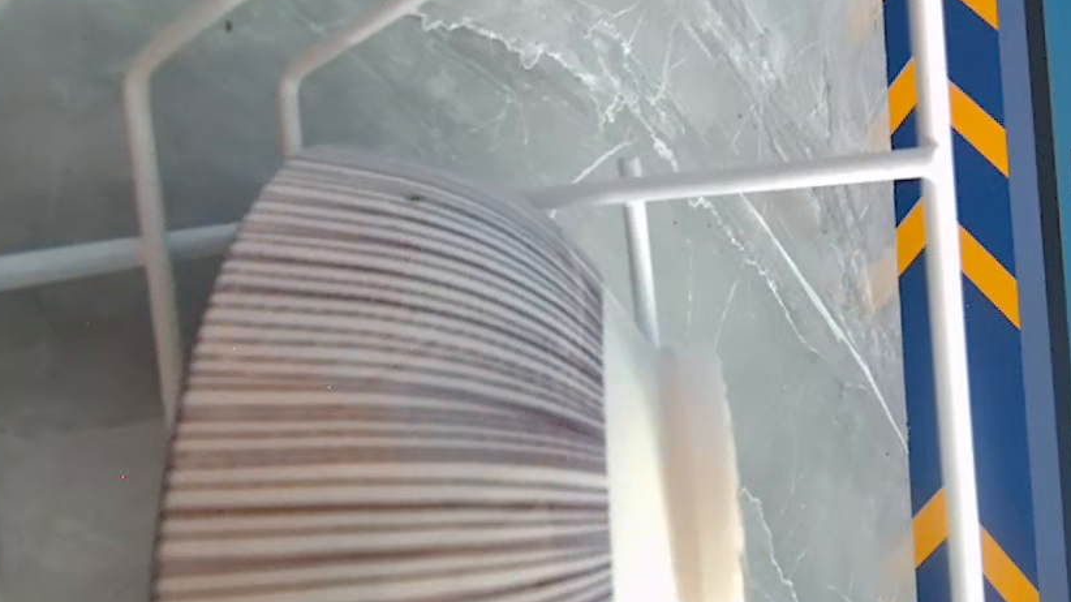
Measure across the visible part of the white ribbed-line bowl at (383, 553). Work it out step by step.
Physical size ≈ 4.6 cm
Edges: (157, 559), (613, 559)
Size in the image = 613 − 157 = 456 px
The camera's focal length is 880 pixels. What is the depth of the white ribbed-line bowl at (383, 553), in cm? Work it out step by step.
Depth = focal length × physical size / size in the image = 880 × 4.6 / 456 = 8.9 cm
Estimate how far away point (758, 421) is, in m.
0.330
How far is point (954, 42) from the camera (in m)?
0.539
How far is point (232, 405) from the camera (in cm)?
8.6
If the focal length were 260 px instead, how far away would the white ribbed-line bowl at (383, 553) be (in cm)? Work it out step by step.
Depth = focal length × physical size / size in the image = 260 × 4.6 / 456 = 2.6 cm
